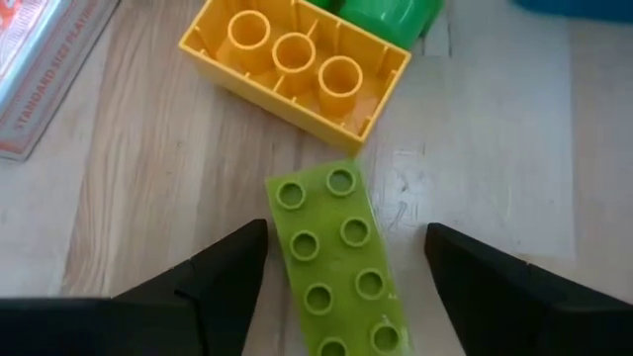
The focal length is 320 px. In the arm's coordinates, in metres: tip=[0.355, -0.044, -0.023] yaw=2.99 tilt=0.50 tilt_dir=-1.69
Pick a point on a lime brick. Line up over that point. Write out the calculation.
Lime brick: pixel (331, 251)
Spot straight below the gripper: (347, 233)
Error right in the image ≈ -0.006 m
Error up in the image ≈ -0.004 m
Image right, in the arm's axes = (cos(yaw), sin(yaw)) = (cos(2.99), sin(2.99)) = (-0.989, 0.151)
Image up, in the arm's axes = (-sin(yaw), cos(yaw)) = (-0.151, -0.989)
Move = error right × image right + error up × image up = -0.006 × (-0.989, 0.151) + (-0.004) × (-0.151, -0.989) = (0.007, 0.003) m
New position = tip + move = (0.355, -0.044) + (0.007, 0.003) = (0.362, -0.041) m
Distance to move = √(0.007² + 0.003²) = 0.008 m
Already lined up (within 0.02 m)? 0.008 < 0.02, so yes
